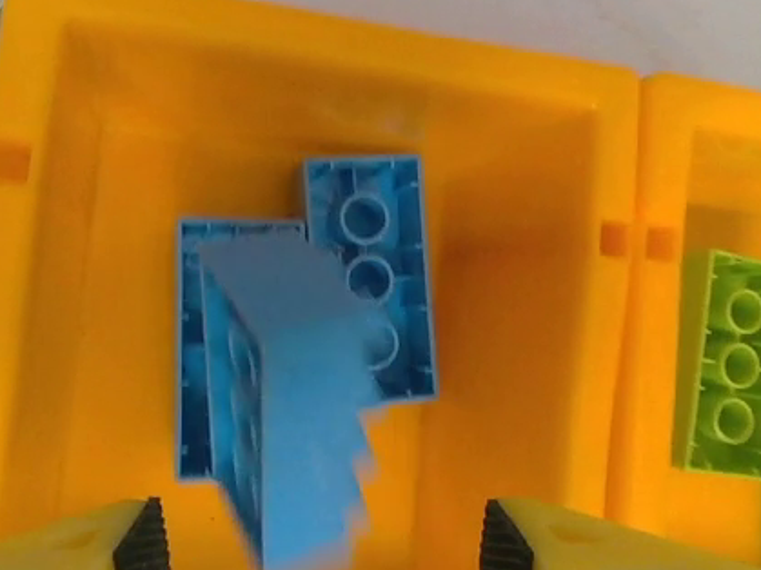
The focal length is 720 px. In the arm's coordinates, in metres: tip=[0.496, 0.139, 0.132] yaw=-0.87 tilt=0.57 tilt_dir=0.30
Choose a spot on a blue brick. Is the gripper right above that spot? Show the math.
Blue brick: pixel (364, 202)
Going straight down, the gripper lands at: (275, 480)
Offset right in the image ≈ 0.031 m
Offset up in the image ≈ 0.057 m
Image right, in the arm's axes = (cos(yaw), sin(yaw)) = (cos(-0.87), sin(-0.87)) = (0.645, -0.764)
Image up, in the arm's axes = (-sin(yaw), cos(yaw)) = (0.764, 0.645)
Move = offset right × image right + offset up × image up = 0.031 × (0.645, -0.764) + 0.057 × (0.764, 0.645) = (0.064, 0.013) m
Goal = tip + move = (0.496, 0.139) + (0.064, 0.013) = (0.560, 0.152) m
Length of the move = √(0.064² + 0.013²) = 0.065 m
Lined up (within 0.02 m)? 0.065 ≥ 0.02, so no
